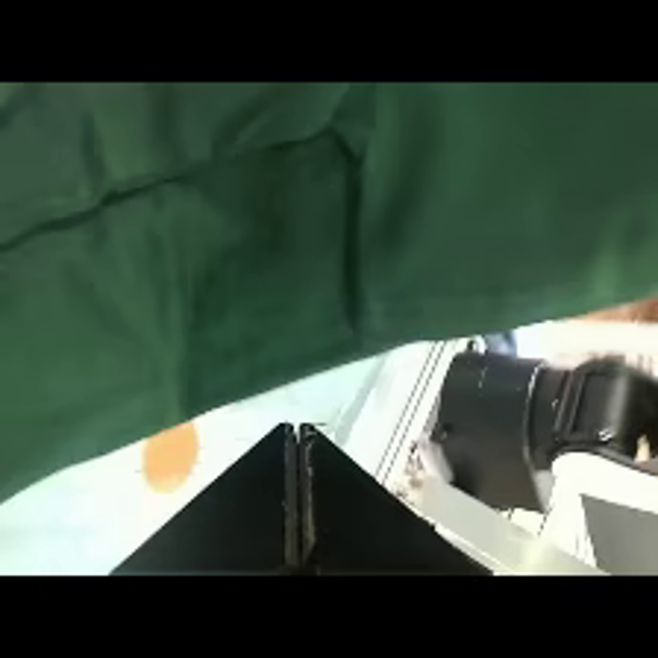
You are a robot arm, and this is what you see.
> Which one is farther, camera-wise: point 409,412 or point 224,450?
point 409,412
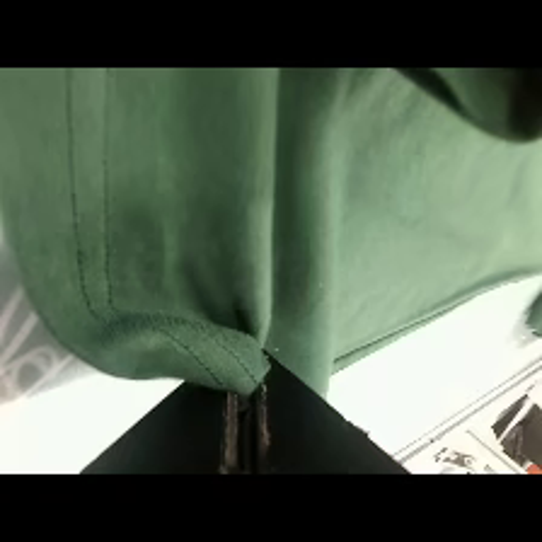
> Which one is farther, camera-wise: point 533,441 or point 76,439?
point 533,441
